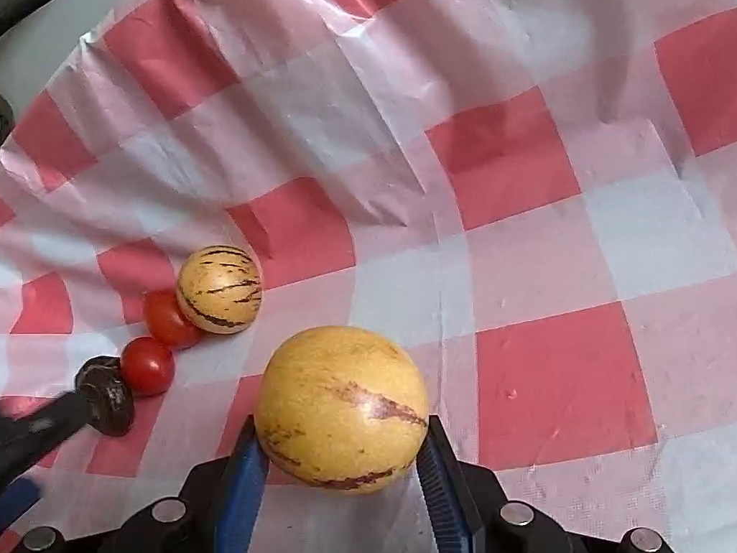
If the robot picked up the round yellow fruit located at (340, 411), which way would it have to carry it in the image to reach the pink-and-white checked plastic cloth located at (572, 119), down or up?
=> up
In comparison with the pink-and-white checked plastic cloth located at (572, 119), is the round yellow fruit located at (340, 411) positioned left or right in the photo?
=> left
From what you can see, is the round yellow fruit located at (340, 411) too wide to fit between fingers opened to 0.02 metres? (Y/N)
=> Y
